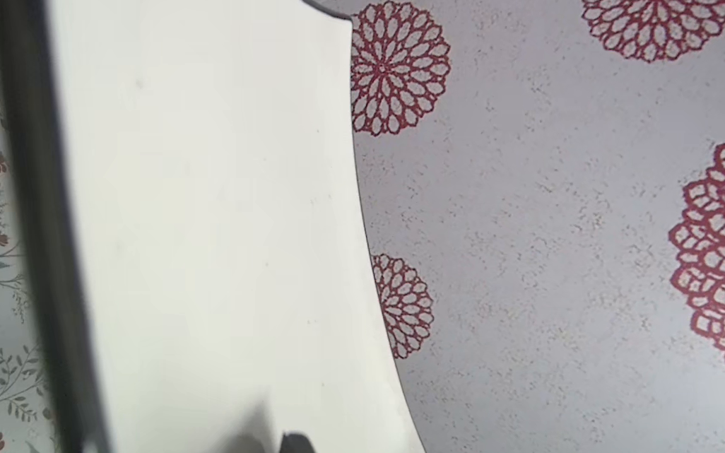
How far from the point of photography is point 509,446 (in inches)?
33.14

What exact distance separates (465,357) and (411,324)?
0.300 ft

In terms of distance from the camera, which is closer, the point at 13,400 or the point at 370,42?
the point at 13,400

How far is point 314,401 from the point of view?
0.123 metres

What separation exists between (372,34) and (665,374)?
62.2cm

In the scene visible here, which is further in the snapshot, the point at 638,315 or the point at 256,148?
the point at 638,315

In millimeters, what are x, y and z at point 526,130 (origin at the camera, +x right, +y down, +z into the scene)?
(233, -139, 796)

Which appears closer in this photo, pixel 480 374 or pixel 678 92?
pixel 678 92

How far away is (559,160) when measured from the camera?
79.1cm

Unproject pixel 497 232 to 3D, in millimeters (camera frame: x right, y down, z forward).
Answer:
(195, 5, 816)

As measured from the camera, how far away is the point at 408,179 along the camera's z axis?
83.2 centimetres

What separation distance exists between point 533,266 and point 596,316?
101 mm

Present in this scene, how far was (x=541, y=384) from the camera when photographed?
825mm

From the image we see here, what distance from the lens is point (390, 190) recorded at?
83.8 centimetres

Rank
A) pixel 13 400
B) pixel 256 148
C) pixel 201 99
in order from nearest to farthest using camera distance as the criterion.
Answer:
pixel 201 99 → pixel 256 148 → pixel 13 400

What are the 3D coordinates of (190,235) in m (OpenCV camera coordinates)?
(-0.025, 0.001, 0.065)

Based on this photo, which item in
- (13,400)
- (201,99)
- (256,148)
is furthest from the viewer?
(13,400)

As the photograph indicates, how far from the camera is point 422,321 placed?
2.785 feet

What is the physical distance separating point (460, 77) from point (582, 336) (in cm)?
40.1

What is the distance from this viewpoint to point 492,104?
0.800 meters

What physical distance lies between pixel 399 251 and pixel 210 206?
2.551ft

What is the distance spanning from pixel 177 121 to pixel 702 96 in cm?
84.6

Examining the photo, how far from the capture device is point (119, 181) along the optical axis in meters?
0.050
